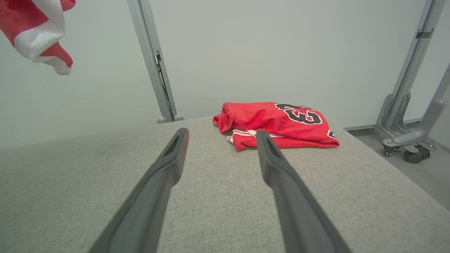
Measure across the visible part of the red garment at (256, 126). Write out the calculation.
Real size ~ 21.4 cm
Endpoints: (218, 126), (328, 126)
Size in the image = 328 - 218 = 110 px
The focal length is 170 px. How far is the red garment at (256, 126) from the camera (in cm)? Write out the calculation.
Depth = focal length * real size / size in the image = 170 * 21.4 / 110 = 33.1 cm
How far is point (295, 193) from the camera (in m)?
0.069
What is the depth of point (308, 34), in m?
0.611
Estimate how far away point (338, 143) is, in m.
0.294
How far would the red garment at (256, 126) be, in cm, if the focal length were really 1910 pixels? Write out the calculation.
Depth = focal length * real size / size in the image = 1910 * 21.4 / 110 = 371.6 cm
